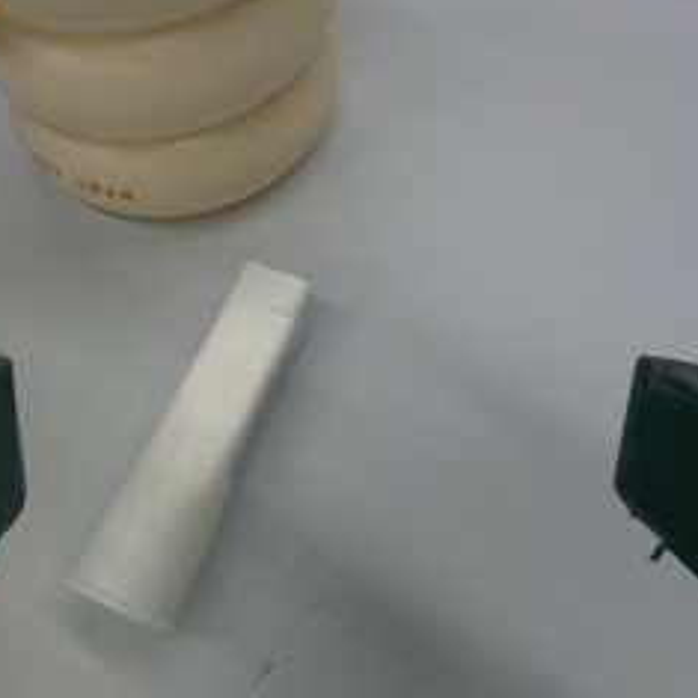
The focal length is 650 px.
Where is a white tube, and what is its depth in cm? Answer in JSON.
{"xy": [203, 444], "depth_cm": 14.3}
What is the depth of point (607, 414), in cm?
15.9
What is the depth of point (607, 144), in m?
0.197
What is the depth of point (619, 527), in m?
0.146
